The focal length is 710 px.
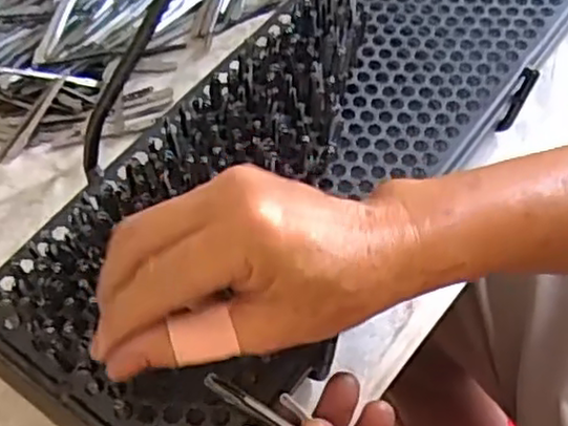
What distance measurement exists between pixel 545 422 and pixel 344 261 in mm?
225

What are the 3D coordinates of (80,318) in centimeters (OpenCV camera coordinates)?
(-9.4, 4.9, 32.6)

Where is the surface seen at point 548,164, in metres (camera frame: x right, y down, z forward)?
(0.117, -0.021, 0.317)

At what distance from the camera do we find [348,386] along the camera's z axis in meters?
0.298

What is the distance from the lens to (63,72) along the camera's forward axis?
0.474m

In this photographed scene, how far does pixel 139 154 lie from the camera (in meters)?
0.384

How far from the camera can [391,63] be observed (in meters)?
0.426

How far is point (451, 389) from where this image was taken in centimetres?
60.4

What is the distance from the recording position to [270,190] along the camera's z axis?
26.5 centimetres

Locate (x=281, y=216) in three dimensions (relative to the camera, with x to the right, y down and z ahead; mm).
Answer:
(-1, 2, 257)

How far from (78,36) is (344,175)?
0.232m

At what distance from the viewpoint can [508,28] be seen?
441 millimetres

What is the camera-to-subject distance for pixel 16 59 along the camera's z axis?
1.571 feet

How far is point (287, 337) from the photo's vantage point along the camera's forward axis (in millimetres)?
271
